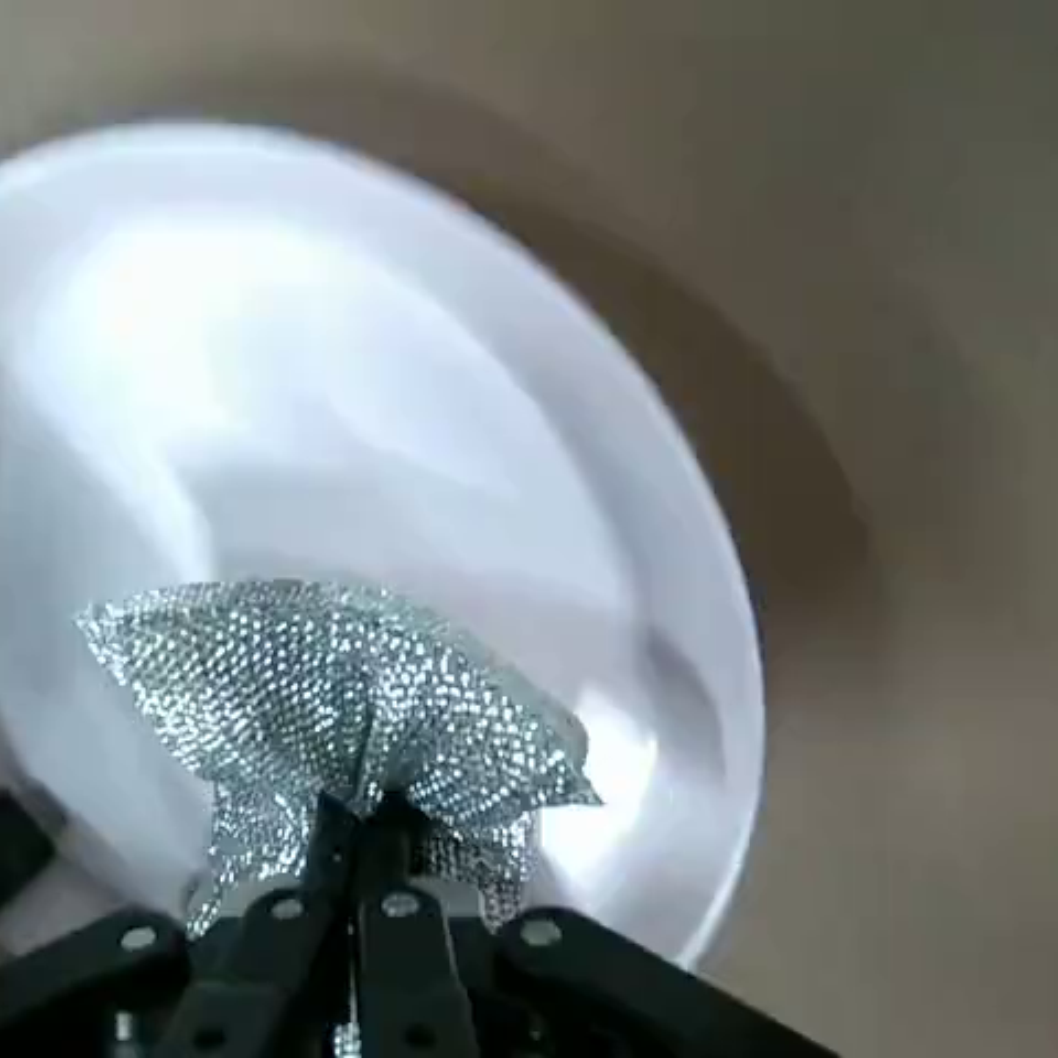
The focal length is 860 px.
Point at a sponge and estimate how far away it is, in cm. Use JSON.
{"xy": [338, 695], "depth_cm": 14.4}
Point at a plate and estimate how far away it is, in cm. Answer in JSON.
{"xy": [283, 444], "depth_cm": 15.2}
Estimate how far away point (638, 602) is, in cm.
13.9
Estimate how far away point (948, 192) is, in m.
0.111
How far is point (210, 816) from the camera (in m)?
0.180
